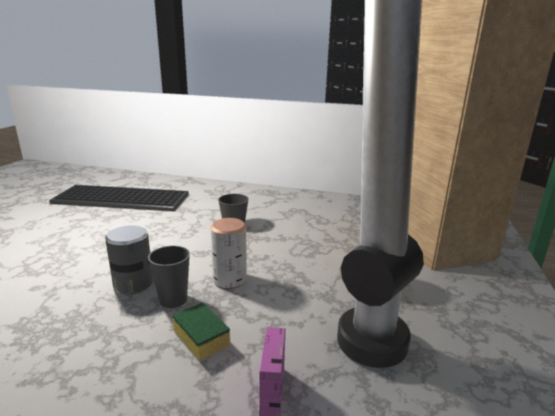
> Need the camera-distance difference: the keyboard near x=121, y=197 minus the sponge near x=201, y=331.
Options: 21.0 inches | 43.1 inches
21.0 inches
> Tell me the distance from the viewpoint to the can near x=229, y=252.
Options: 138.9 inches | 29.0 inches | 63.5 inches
29.0 inches
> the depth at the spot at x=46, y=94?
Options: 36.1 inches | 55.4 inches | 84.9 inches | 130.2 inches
55.4 inches
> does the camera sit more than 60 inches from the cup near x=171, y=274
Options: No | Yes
No
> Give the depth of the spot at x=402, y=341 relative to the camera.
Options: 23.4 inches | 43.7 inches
23.4 inches
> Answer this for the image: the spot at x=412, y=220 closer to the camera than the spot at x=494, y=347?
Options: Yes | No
No
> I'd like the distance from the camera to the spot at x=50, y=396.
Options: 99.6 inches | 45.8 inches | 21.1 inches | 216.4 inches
21.1 inches
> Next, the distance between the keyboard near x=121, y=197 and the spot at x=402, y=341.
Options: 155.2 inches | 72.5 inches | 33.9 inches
33.9 inches
